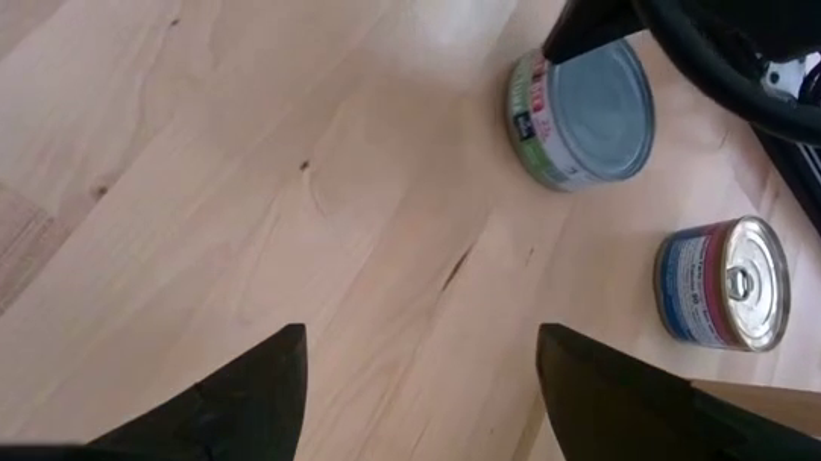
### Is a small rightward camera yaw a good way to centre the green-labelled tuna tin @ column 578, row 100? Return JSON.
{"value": "yes"}

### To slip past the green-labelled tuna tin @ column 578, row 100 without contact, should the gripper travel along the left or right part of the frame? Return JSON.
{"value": "left"}

